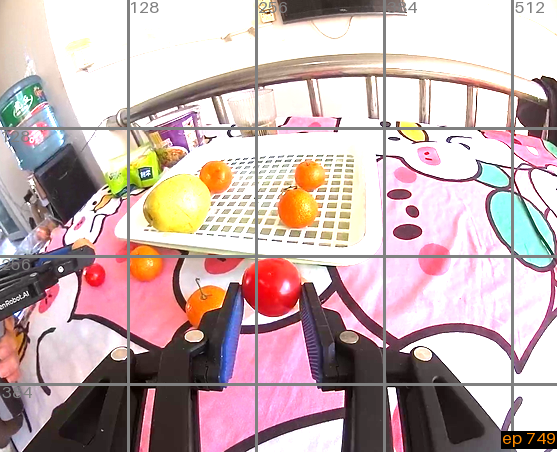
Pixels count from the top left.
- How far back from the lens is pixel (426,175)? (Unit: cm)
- 30.0 cm
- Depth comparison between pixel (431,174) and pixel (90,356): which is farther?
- pixel (431,174)
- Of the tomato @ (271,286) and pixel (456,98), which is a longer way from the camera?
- pixel (456,98)
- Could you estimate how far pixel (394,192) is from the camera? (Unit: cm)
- 28.4 cm
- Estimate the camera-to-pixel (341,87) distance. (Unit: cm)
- 135.7 cm
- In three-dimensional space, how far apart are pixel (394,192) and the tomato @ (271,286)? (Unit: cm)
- 23.8 cm
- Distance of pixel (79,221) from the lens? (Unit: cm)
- 38.5 cm
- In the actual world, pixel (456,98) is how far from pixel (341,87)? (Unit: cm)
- 76.4 cm
